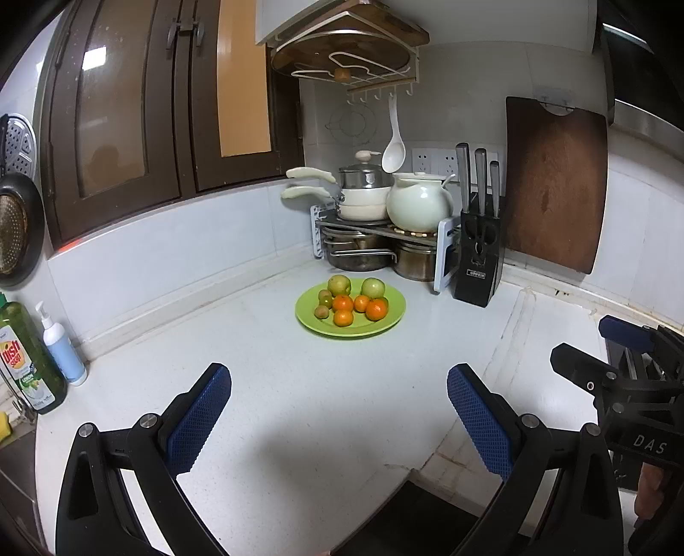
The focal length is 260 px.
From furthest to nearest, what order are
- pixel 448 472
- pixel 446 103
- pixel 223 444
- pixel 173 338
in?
pixel 446 103
pixel 173 338
pixel 223 444
pixel 448 472

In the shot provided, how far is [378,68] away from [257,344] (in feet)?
2.183

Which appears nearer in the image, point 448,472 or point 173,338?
point 448,472

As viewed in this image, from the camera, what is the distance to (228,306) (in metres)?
0.583

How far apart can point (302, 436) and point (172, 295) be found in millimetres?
457

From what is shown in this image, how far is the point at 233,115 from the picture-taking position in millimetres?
561

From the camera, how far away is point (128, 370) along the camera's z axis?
1.223 ft

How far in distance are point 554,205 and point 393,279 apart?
45.7cm

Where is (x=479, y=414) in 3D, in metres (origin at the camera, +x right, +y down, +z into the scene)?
(0.050, 0.044, 0.076)

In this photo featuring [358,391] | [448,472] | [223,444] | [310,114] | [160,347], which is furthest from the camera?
[310,114]

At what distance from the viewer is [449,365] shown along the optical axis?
14.72 inches

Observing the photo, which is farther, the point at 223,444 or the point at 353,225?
the point at 353,225

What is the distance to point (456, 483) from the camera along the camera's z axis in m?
0.206

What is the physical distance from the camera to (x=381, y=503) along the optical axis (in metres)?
0.200

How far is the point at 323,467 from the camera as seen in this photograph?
9.63 inches

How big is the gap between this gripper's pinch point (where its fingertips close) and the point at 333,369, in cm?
27.4

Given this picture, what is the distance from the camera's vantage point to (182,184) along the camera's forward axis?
0.527 metres

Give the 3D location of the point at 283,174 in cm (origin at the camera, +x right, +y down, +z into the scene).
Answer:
(-16.9, -35.4, 73.1)

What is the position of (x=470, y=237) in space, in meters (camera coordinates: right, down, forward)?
(0.262, -0.107, 0.475)

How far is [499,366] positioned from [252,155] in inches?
30.03

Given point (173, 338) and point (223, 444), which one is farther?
point (173, 338)

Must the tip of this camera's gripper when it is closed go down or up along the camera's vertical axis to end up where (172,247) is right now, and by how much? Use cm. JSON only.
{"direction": "up", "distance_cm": 13.3}

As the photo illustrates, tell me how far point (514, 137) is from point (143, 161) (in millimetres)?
873

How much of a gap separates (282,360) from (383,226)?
1.320 feet

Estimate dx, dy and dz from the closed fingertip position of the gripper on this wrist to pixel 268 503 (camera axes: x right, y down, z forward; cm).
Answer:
(-7.4, 18.7, 7.1)

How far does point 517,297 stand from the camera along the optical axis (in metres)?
0.535

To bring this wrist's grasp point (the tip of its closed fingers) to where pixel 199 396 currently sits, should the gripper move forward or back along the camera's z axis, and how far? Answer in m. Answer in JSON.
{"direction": "back", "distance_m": 0.051}
